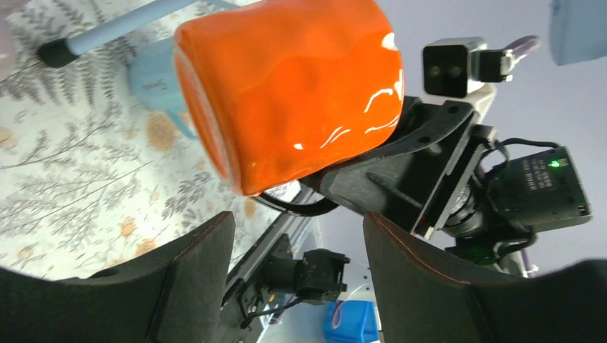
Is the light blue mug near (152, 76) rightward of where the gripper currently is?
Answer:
no
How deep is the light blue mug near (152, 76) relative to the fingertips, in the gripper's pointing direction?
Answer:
Still 19.5 cm.
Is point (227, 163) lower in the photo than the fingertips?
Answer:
No.
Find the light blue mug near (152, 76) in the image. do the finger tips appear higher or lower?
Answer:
In the image, the finger tips appear lower than the light blue mug near (152, 76).
